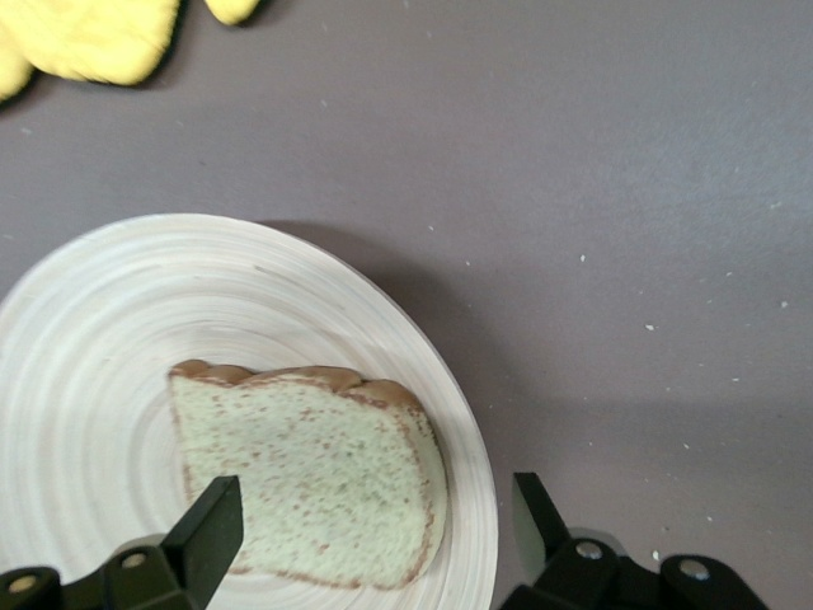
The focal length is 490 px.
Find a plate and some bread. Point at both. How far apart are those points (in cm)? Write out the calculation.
Plate: at (147, 292), depth: about 24.8 cm
Bread: at (334, 454), depth: about 22.1 cm
Gap in the image plane: about 12.3 cm
Depth gap = 24.8 - 22.1 = 2.7 cm
Distance = sqrt(gap in the image plane^2 + depth gap^2) = sqrt(12.3^2 + 2.7^2) = 12.6 cm
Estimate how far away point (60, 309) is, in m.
0.25
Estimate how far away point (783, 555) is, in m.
0.23
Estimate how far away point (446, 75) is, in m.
0.24
